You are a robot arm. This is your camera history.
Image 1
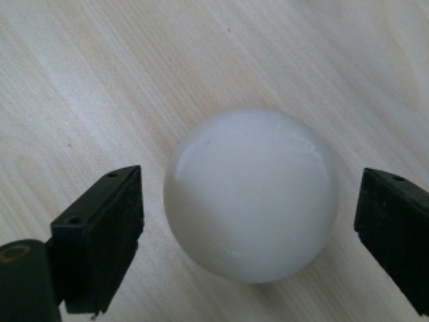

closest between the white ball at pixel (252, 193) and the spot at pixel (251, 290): white ball at pixel (252, 193)
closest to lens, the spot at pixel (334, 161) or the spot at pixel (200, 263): spot at pixel (200, 263)
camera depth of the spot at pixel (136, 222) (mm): 89
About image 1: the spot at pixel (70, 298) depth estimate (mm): 67
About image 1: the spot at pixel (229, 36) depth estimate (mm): 137
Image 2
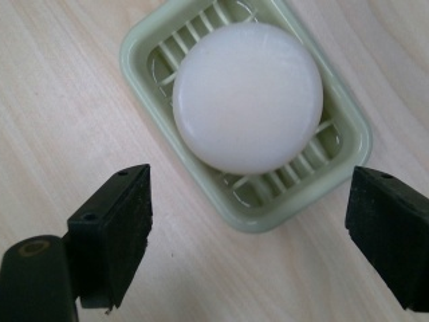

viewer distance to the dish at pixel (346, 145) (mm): 145
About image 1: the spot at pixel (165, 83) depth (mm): 139
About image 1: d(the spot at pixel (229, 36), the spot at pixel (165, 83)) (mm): 38
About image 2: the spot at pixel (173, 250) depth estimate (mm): 182
